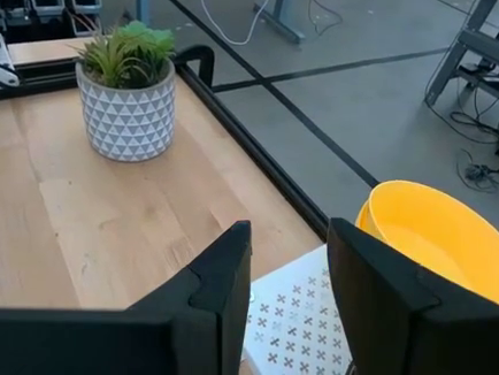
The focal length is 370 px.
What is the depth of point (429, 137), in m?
2.324
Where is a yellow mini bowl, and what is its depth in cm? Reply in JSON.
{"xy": [413, 215], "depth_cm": 33.0}
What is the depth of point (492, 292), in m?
0.271
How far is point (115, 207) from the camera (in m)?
0.487
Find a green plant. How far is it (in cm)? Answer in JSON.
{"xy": [127, 54], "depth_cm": 47.2}
